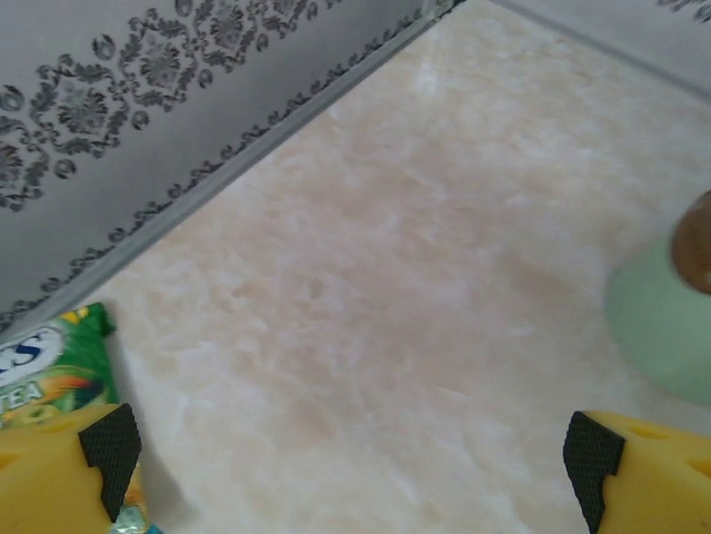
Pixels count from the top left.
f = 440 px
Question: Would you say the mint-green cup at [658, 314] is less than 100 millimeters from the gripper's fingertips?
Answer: No.

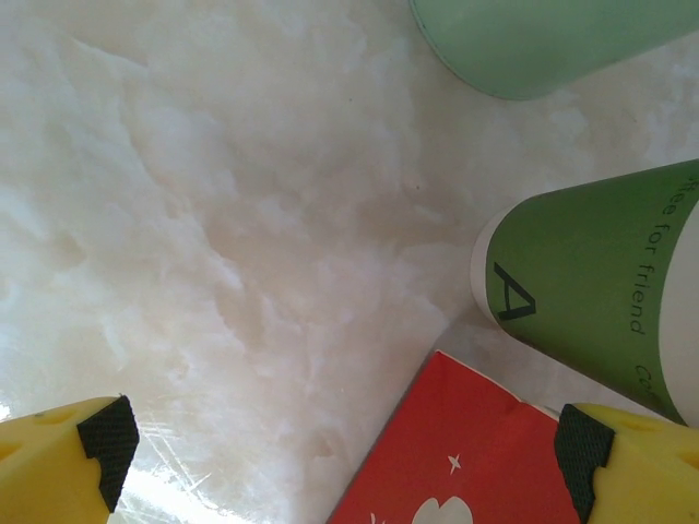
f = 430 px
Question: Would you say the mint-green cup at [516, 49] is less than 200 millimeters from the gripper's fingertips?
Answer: Yes.

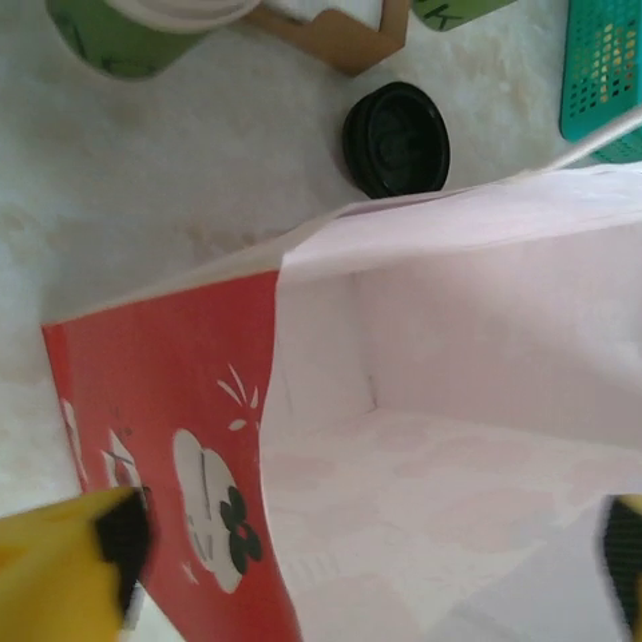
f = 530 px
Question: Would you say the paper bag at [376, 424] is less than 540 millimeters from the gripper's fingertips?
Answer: Yes.

